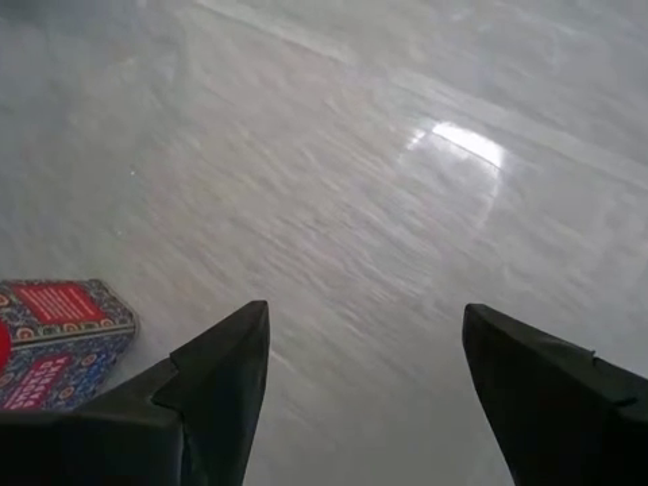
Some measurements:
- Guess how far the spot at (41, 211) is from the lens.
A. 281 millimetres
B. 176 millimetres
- A
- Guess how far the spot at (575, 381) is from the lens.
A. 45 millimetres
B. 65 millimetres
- B
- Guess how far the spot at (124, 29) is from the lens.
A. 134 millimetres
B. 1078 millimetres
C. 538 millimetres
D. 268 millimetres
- D
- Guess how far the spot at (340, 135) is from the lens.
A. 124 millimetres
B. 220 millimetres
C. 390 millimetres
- B
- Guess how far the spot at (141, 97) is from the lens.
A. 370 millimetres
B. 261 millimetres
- B
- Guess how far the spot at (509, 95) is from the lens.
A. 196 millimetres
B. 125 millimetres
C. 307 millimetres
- A
